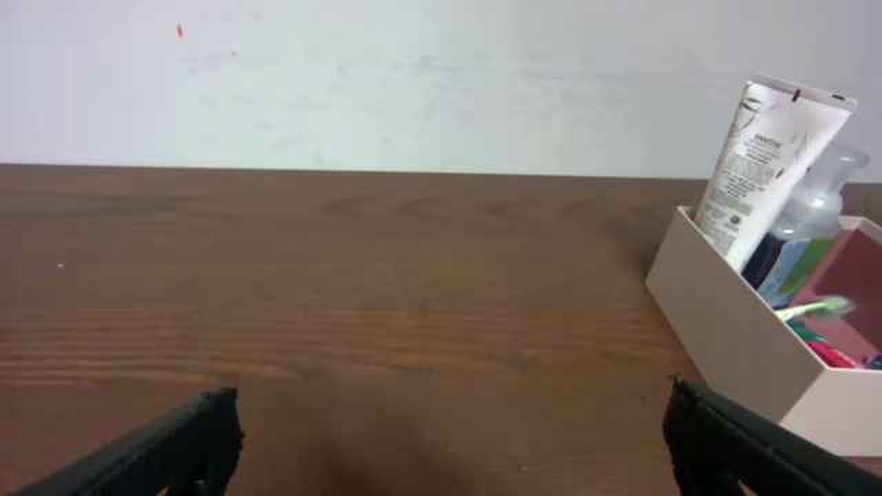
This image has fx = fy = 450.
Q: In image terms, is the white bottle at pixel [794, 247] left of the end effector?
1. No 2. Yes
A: 1.
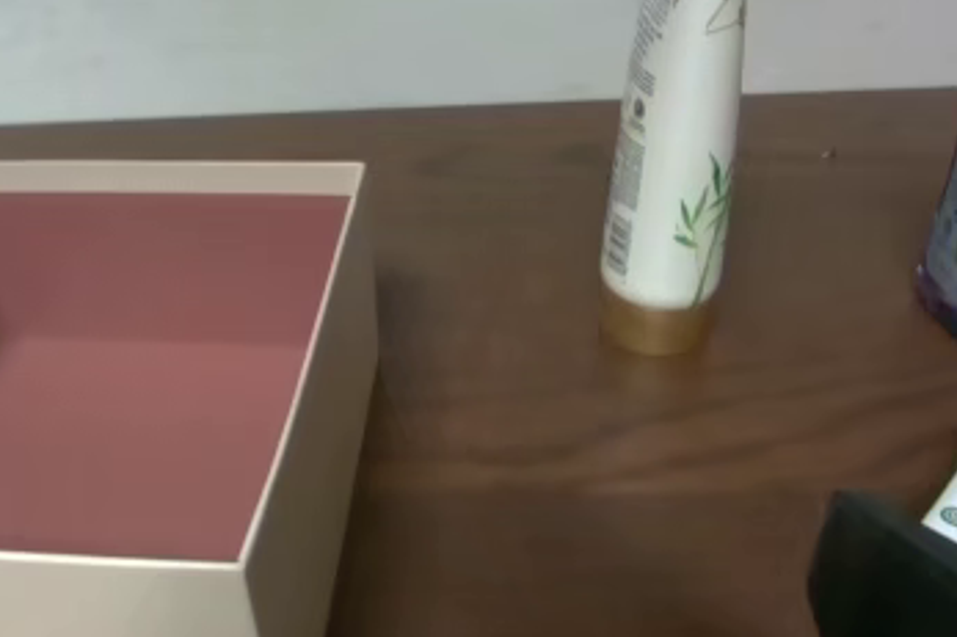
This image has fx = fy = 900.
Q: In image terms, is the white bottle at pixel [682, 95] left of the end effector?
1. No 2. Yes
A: 1.
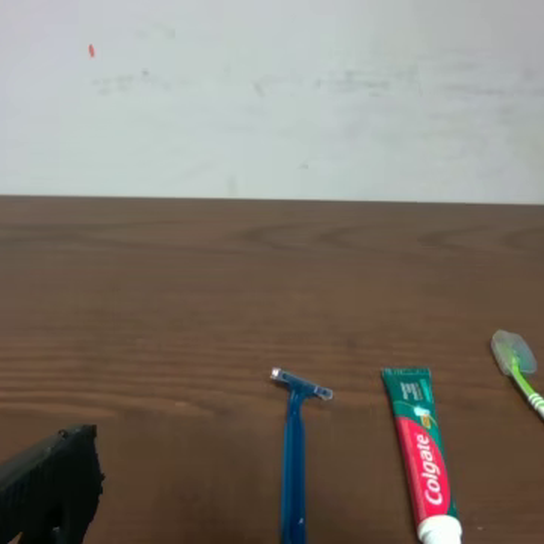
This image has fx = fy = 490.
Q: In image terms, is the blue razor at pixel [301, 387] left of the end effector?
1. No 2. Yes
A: 2.
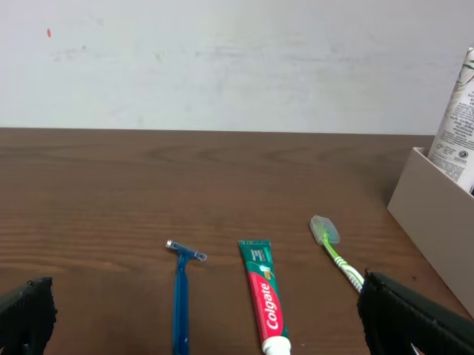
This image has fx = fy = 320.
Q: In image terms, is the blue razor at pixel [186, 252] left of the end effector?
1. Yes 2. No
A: 1.
